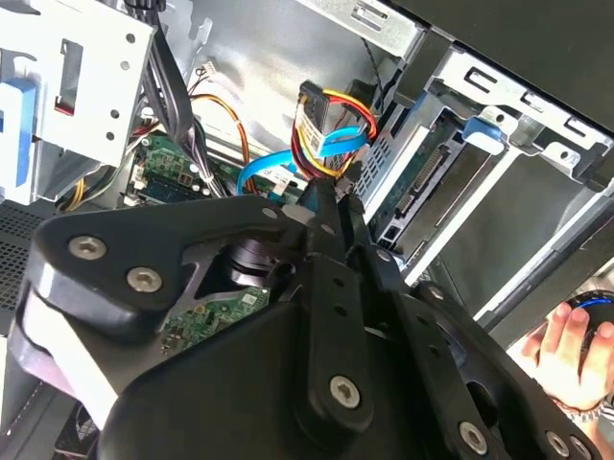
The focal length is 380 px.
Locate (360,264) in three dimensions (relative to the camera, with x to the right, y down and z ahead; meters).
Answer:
(0.018, 0.012, 0.125)

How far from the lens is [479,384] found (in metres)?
0.099

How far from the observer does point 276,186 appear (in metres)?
0.284

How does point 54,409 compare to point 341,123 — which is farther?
point 54,409

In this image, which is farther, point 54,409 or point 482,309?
point 54,409

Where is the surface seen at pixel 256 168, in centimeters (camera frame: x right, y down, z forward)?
(-2.7, -3.4, 21.2)

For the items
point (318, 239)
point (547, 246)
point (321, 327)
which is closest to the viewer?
point (321, 327)

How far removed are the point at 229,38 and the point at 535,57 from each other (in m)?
0.221

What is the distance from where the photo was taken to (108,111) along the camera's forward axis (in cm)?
15.2

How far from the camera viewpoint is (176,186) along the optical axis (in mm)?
327

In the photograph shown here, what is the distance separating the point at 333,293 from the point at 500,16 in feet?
0.352

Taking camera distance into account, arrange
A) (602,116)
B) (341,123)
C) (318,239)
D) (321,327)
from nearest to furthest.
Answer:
1. (321,327)
2. (318,239)
3. (602,116)
4. (341,123)

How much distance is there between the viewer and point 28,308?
0.225ft

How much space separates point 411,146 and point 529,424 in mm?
123

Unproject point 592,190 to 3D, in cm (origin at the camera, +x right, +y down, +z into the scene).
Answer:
(12.3, -1.6, 16.1)

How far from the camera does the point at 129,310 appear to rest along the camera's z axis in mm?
64

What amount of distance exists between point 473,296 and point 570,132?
13.0cm

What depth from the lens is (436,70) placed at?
0.138m

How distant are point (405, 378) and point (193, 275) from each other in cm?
5.5

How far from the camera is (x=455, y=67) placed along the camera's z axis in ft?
0.447

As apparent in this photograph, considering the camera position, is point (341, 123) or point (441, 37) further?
point (341, 123)

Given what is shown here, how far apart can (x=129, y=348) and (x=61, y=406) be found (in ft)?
1.164

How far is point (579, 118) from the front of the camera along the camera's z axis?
146 mm
